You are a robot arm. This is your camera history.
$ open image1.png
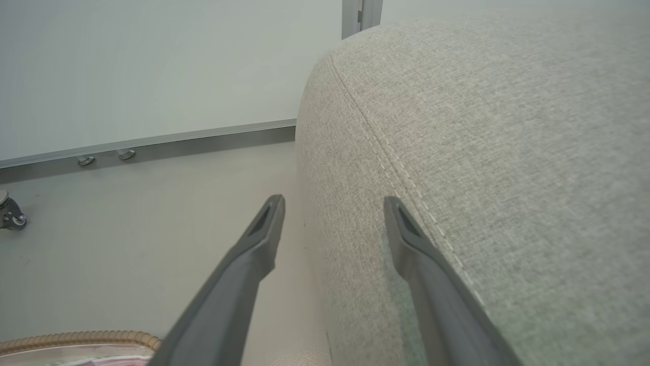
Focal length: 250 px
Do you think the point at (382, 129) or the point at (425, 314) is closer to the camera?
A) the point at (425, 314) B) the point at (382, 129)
A
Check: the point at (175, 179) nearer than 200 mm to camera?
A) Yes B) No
B
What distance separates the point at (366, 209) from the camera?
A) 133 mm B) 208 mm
A
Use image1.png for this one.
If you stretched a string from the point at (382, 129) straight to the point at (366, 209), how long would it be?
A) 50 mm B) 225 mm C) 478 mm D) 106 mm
A
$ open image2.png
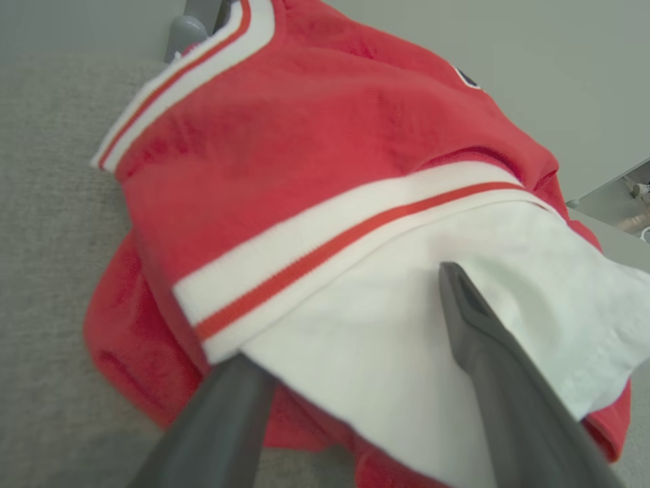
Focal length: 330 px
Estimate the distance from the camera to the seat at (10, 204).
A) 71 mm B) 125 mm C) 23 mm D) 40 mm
B
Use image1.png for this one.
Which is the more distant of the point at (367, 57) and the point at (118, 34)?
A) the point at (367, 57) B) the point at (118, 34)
B
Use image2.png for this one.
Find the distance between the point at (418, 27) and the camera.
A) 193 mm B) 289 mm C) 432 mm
C
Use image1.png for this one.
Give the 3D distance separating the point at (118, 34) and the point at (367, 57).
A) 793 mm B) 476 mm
B
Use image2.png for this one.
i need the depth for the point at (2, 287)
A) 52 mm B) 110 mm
B
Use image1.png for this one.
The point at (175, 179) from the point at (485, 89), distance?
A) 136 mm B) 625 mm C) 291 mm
B
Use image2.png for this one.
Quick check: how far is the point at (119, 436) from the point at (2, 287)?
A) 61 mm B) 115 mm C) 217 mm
A
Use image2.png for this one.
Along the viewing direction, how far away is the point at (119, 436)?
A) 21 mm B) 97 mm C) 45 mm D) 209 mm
B
